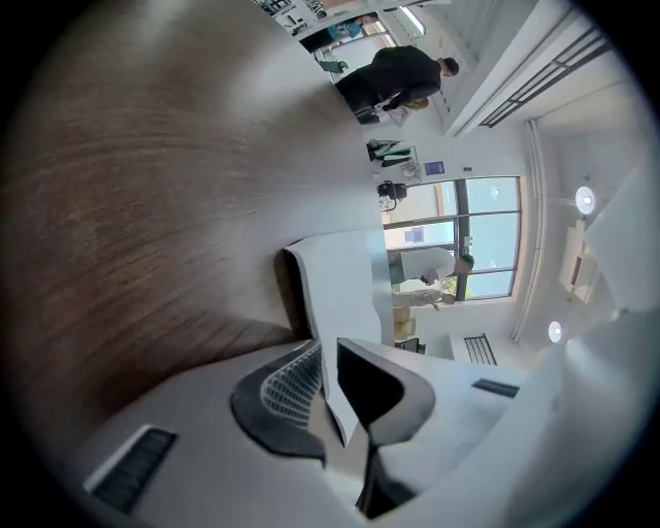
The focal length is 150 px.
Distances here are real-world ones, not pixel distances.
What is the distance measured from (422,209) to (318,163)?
14.586ft

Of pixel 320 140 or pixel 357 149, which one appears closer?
pixel 320 140

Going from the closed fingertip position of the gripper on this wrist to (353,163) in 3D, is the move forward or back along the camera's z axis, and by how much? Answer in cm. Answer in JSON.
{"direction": "forward", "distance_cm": 22.5}

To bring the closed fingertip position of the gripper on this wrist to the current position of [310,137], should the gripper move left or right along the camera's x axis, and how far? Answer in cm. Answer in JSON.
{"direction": "left", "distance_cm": 3.2}

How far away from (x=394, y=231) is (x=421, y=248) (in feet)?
3.00

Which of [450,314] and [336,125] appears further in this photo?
[450,314]

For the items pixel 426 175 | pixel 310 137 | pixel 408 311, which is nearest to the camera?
pixel 310 137

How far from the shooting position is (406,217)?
386.2 cm

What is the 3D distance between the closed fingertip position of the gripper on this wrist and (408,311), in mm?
4631

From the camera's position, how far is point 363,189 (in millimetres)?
395

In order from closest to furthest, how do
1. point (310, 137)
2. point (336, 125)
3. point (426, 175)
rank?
point (310, 137), point (336, 125), point (426, 175)

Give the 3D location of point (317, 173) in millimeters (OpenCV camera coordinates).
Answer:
(-15, -123, 194)

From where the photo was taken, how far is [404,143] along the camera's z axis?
2.83 metres

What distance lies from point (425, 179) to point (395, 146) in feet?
3.45

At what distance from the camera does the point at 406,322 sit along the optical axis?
4.04m

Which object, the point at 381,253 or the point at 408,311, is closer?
the point at 381,253

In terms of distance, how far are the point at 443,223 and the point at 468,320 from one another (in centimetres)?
319.4

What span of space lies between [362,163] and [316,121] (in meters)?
0.27

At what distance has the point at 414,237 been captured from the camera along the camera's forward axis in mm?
4022

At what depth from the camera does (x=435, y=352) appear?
4.58 meters

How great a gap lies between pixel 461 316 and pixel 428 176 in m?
4.20

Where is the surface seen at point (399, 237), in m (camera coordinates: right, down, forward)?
(2.051, -0.751, 4.182)

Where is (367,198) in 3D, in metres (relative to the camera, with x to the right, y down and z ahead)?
(0.115, -0.190, 0.423)

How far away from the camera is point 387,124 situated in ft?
9.26

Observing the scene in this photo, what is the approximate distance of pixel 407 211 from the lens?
12.470 ft

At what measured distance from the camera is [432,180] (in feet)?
9.96

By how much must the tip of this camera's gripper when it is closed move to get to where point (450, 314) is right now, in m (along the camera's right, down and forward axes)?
(3.801, 1.512, 3.885)
